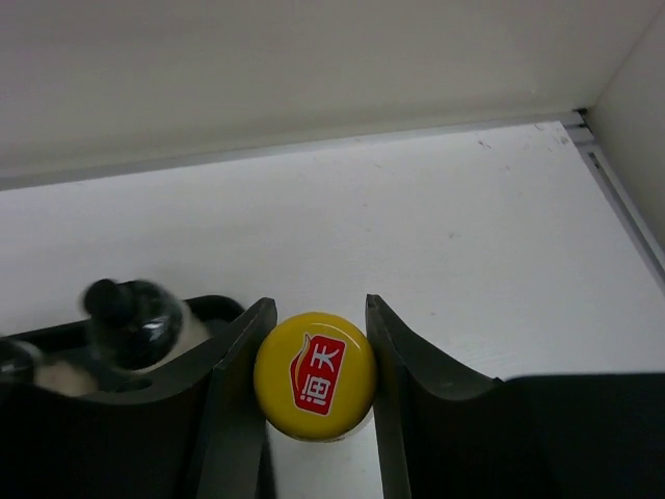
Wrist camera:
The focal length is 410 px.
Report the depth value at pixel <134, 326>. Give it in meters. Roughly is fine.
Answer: Pixel <134, 326> sits about 0.26 meters away.
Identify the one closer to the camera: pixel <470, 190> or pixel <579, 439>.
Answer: Looks like pixel <579, 439>.
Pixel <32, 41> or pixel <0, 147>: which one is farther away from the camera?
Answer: Farther: pixel <0, 147>
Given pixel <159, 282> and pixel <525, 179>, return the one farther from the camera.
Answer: I'd go with pixel <525, 179>.
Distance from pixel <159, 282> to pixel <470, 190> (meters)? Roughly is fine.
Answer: 0.34 meters
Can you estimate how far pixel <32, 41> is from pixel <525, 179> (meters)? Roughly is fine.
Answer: It comes to 0.50 meters.
